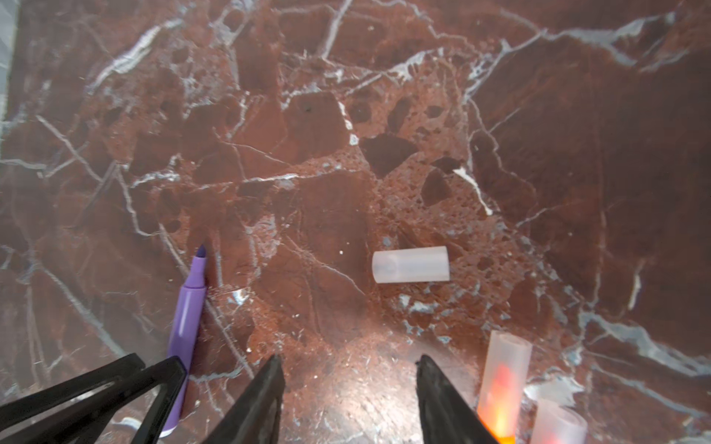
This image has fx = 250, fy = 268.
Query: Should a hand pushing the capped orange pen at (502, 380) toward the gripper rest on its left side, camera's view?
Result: No
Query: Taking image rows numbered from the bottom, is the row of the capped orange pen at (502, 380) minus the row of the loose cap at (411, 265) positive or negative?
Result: Negative
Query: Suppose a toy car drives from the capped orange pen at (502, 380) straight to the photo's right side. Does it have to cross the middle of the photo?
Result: No
